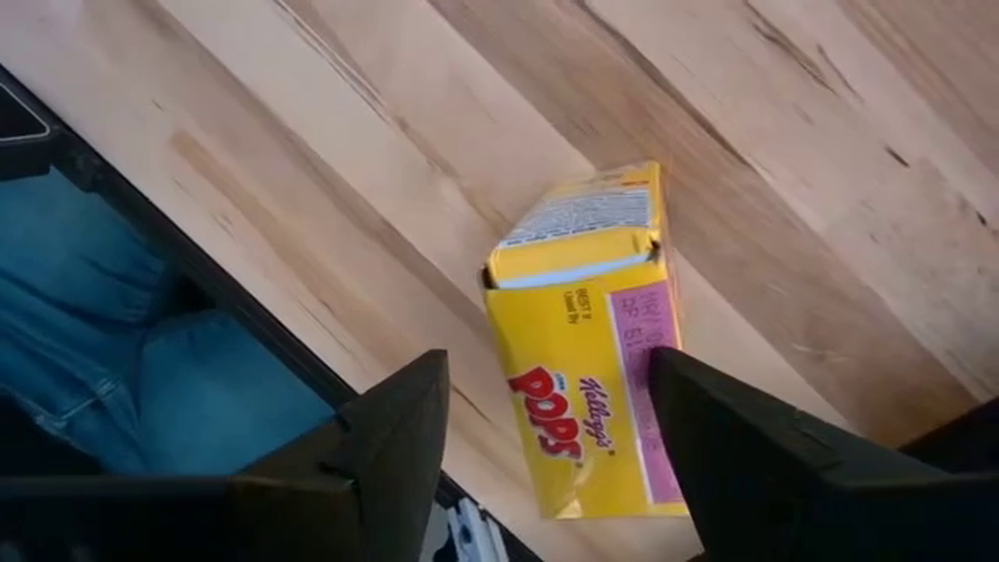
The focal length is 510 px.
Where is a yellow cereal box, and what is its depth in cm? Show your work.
Position in the image: (581, 281)
Opposite edges: (499, 352), (680, 337)
Apparent span = sqrt((680 - 499)^2 + (352 - 337)^2) = 182 px
Real span: about 3.9 cm
Depth = focal length * real span / apparent span = 510 * 3.9 / 182 = 10.9 cm
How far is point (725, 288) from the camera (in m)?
0.222
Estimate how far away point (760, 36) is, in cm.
18.6
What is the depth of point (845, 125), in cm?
19.0
